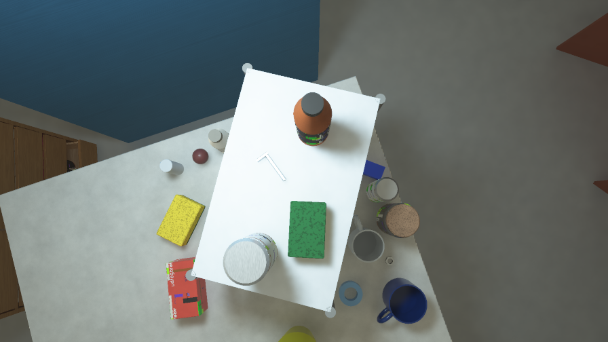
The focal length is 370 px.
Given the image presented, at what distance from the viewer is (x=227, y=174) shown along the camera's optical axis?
0.647m

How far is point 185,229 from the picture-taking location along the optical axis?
0.882 meters

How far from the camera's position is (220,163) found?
93.8cm

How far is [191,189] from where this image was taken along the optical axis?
933mm

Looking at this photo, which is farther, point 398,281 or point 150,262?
point 150,262

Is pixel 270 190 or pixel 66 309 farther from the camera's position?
pixel 66 309

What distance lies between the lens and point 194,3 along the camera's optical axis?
0.955 meters

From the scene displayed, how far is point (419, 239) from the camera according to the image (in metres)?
1.743

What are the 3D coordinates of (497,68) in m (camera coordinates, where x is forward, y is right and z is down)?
(1.817, 0.963, -0.511)

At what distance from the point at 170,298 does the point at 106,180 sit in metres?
0.350

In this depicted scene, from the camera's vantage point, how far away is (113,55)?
1064 millimetres

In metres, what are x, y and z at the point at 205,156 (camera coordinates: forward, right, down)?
(0.910, -0.244, -0.036)

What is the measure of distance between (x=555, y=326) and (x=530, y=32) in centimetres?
141.7

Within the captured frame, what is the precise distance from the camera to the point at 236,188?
645 millimetres

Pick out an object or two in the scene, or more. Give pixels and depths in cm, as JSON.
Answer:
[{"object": "can", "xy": [250, 258], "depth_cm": 51.1}, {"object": "bottle", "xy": [218, 138], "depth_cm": 83.5}, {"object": "mug", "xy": [365, 243], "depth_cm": 90.3}]

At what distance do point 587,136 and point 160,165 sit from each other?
6.382 feet

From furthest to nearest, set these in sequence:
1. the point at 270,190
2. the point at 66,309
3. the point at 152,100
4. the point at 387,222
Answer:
the point at 152,100 > the point at 66,309 > the point at 387,222 > the point at 270,190

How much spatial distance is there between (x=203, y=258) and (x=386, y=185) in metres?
0.402
